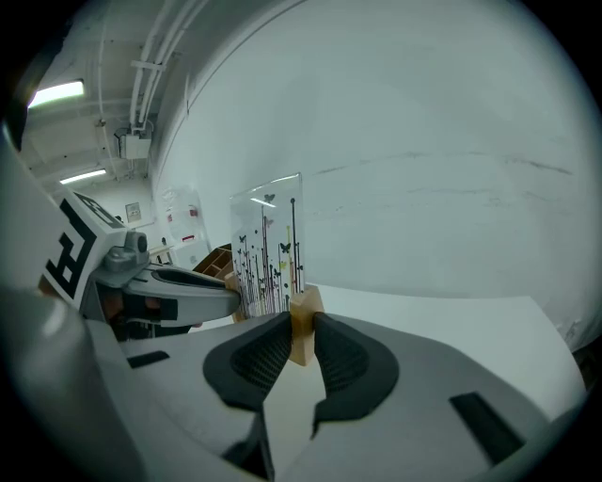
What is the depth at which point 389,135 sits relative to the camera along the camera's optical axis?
30.8 centimetres

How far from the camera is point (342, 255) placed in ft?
1.609

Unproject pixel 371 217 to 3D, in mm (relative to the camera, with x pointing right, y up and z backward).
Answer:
(211, 69, -408)

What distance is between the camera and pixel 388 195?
0.364 metres

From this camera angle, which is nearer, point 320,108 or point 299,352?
point 299,352

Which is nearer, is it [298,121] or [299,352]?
[299,352]

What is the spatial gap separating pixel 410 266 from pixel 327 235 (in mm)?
293

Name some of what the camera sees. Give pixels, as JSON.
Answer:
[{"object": "panel", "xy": [268, 245]}]

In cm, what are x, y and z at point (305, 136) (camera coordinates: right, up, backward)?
(1.1, 36.5, -43.7)

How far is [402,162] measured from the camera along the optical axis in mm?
316

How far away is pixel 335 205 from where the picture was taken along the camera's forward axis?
457mm

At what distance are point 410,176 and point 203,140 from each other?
1.234 meters

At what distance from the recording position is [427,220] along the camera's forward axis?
1.054ft

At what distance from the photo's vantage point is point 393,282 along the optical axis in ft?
1.367

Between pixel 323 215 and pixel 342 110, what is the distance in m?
0.355

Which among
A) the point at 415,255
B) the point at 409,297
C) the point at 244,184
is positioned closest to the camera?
the point at 409,297

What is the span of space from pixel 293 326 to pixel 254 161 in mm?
679

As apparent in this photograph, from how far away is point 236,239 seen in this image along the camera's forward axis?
0.135m
